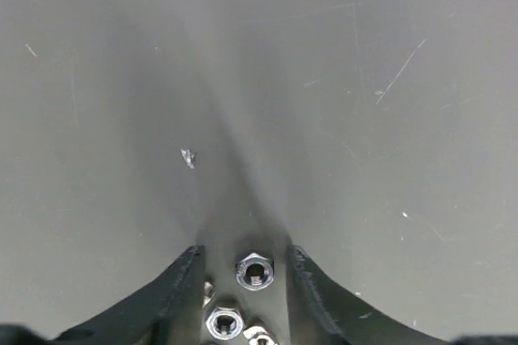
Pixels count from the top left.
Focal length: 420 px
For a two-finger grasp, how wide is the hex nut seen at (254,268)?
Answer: 1.3 cm.
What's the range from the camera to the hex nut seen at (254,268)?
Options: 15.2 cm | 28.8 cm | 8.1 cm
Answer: 15.2 cm
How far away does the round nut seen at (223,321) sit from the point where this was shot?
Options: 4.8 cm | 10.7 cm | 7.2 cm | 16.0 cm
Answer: 16.0 cm
